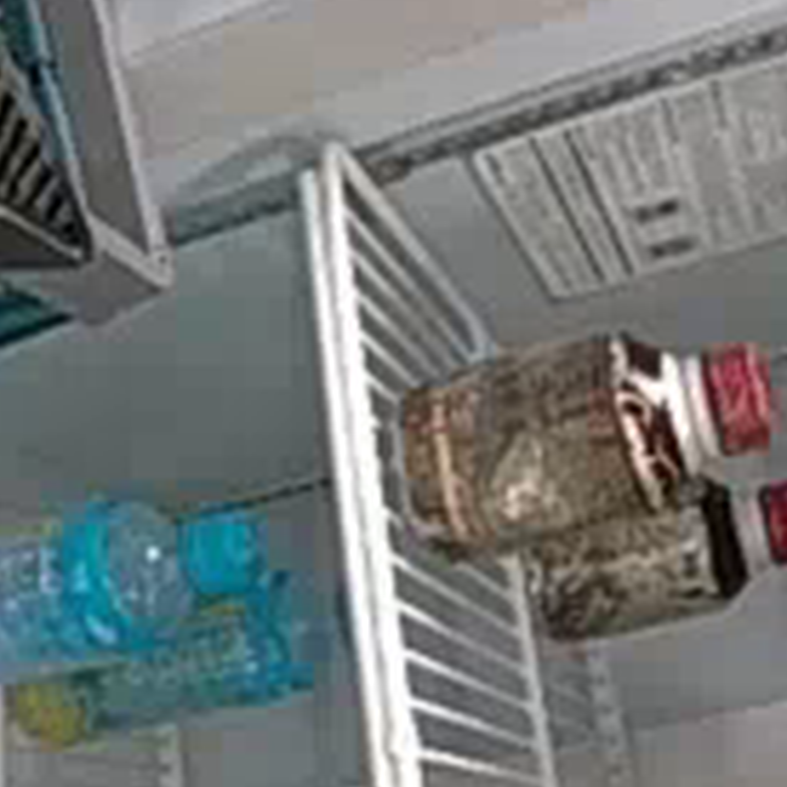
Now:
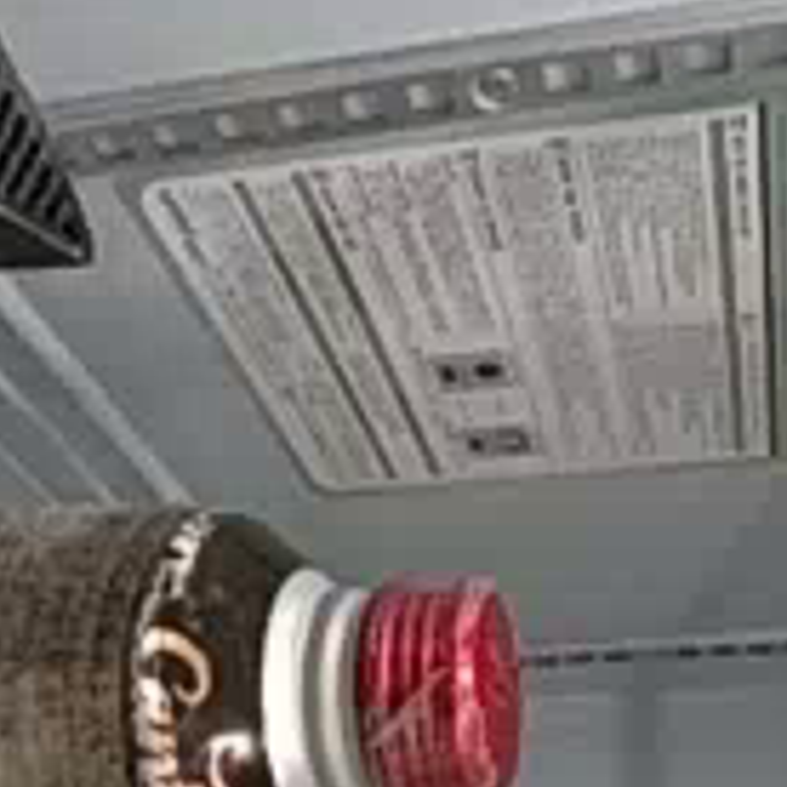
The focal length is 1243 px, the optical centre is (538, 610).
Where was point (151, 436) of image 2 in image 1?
[456, 289]
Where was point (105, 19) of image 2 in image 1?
[471, 78]
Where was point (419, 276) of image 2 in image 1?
[629, 166]
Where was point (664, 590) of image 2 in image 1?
[777, 317]
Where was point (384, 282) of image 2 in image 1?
[609, 173]
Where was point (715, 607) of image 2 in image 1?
out of view
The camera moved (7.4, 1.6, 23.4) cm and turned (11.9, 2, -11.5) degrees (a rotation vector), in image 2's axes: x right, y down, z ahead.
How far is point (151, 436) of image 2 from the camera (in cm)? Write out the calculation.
In image 1: (456, 289)
Lens distortion: small
Corrected for the turn = (456, 289) rotated by (-11.9, -2, 11.5) degrees = (454, 538)
Shift in x = 454 - 151 = 303 px
Pixels from centre = 454 - 538 = -84 px
Depth = (focal length × move right - pixels from centre × move ahead) / shift = (1243 × 7.4 - (-84) × 23.4) / 303 = (9198.2 - (-1965.6)) / 303 = 11163.8 / 303 = 36.8 cm
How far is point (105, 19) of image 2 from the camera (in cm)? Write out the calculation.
In image 1: (471, 78)
Lens distortion: small
Corrected for the turn = (471, 78) rotated by (-11.9, -2, 11.5) degrees = (509, 354)
Shift in x = 509 - 105 = 404 px
Pixels from centre = 509 - 538 = -29 px
Depth = (focal length × move right - pixels from centre × move ahead) / shift = (1243 × 7.4 - (-29) × 23.4) / 404 = (9198.2 - (-678.6)) / 404 = 9876.8 / 404 = 24.4 cm
